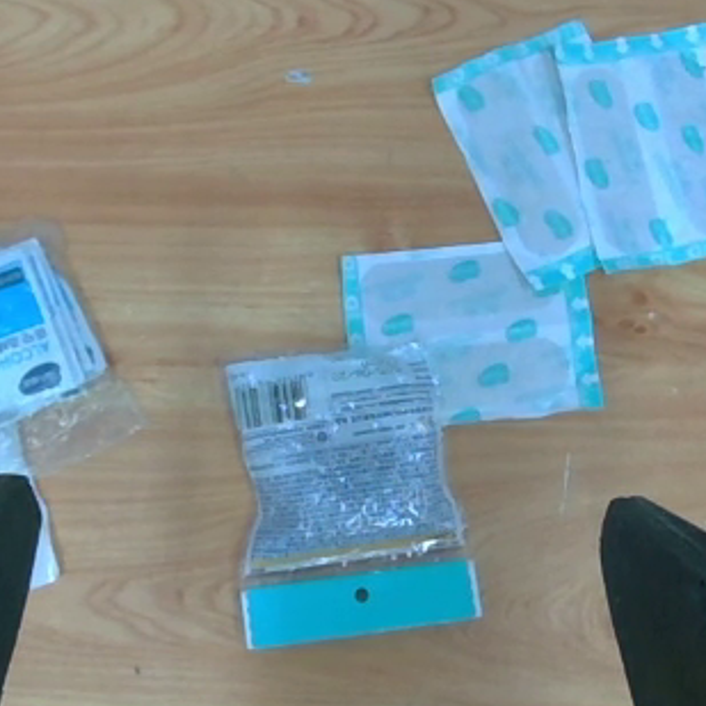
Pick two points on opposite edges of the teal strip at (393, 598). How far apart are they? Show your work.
Real size ≈ 7.9 cm
Edges: (246, 619), (477, 587)
Size in pixels = √((477 - 246)² + (619 - 587)²) = 233 px
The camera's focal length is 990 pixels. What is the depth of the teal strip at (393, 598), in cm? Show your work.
Depth = focal length × real size / size in pixels = 990 × 7.9 / 233 = 33.6 cm
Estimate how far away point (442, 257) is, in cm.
35.4
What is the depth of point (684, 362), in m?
0.356
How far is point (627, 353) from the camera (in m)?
0.355
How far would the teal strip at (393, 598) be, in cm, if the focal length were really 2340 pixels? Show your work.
Depth = focal length × real size / size in pixels = 2340 × 7.9 / 233 = 79.3 cm
